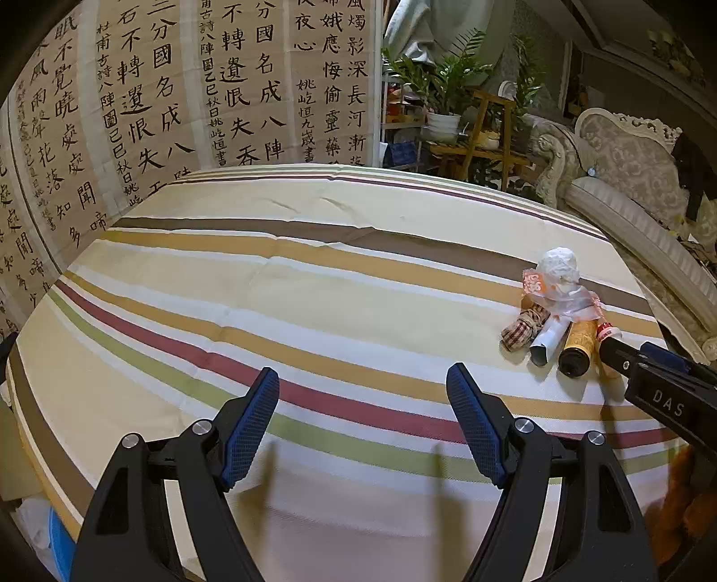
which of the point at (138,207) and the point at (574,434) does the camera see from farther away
point at (138,207)
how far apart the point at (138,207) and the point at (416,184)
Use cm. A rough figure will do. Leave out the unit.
45
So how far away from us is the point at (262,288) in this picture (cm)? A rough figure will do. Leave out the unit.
19
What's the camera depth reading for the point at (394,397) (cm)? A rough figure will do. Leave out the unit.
14
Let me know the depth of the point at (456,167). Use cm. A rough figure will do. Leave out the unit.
109
